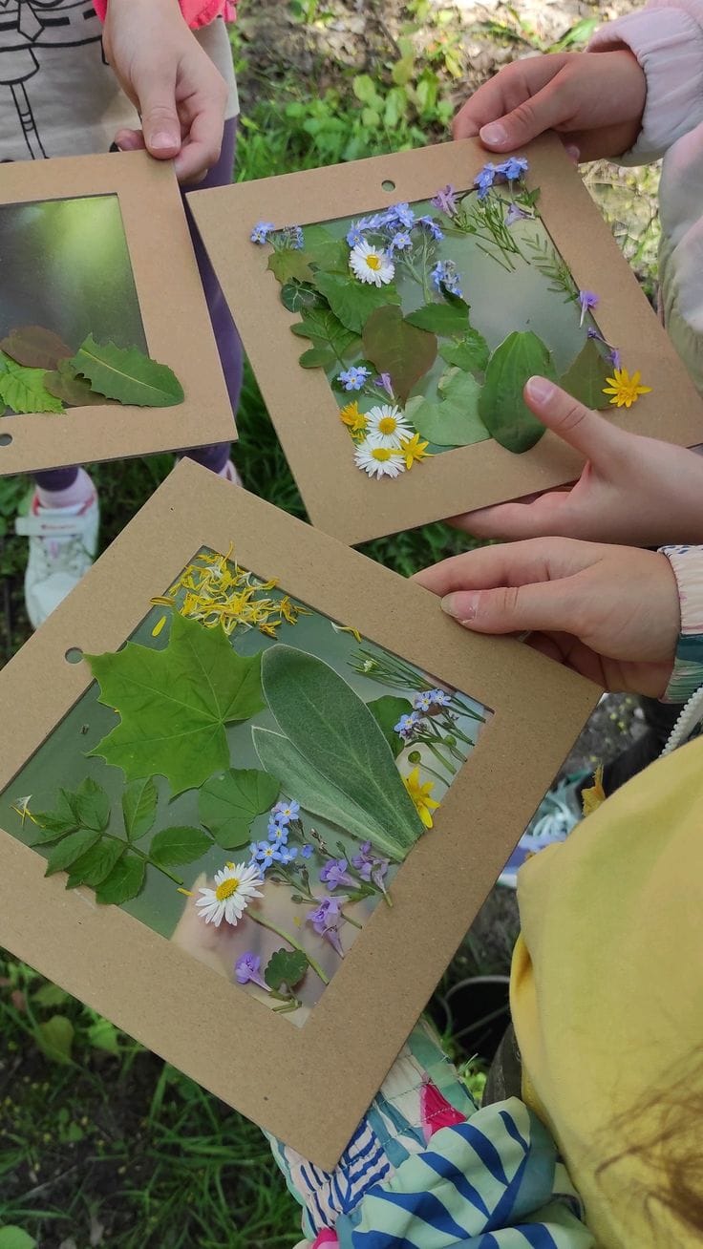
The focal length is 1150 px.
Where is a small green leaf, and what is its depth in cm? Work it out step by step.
Location: (510, 390)
Edge pixels: (506, 449), (522, 332)
Apparent size = sqrt((522 - 506)^2 + (449 - 332)^2) = 118 px
Physical size: about 6.0 cm
Distance from the camera = focal length * physical size / apparent size = 1150 * 6.0 / 118 = 58.5 cm
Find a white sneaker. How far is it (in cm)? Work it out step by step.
Location: (56, 552)
Edge pixels: (33, 627), (94, 491)
Apparent size = sqrt((94 - 33)^2 + (627 - 491)^2) = 149 px
Physical size: about 11.0 cm
Distance from the camera = focal length * physical size / apparent size = 1150 * 11.0 / 149 = 84.9 cm
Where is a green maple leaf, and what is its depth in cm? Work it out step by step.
Location: (176, 704)
Edge pixels: (113, 765), (232, 649)
Apparent size = sqrt((232 - 113)^2 + (765 - 649)^2) = 166 px
Physical size: about 7.6 cm
Distance from the camera = focal length * physical size / apparent size = 1150 * 7.6 / 166 = 52.7 cm
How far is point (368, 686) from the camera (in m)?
0.54
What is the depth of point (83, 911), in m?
0.49
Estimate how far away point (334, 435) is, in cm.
58.0
